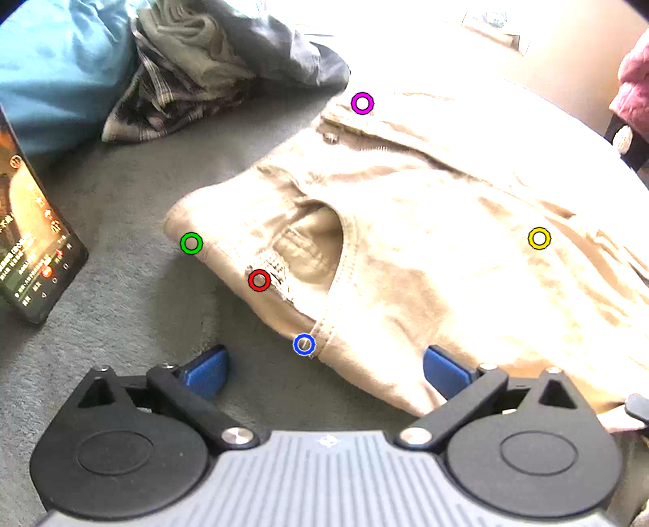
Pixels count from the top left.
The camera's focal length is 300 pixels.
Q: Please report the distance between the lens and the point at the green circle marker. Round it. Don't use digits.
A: Fifteen centimetres.
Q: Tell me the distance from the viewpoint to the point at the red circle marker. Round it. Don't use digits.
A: Fifteen centimetres.
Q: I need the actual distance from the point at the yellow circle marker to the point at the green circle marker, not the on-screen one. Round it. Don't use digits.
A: Twenty-six centimetres.
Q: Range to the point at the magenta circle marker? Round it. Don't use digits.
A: Thirty-two centimetres.
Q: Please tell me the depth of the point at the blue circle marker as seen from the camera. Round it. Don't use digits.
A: Fourteen centimetres.
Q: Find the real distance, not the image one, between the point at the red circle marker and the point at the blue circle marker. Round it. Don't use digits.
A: Four centimetres.
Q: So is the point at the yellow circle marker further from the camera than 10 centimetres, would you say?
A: Yes.
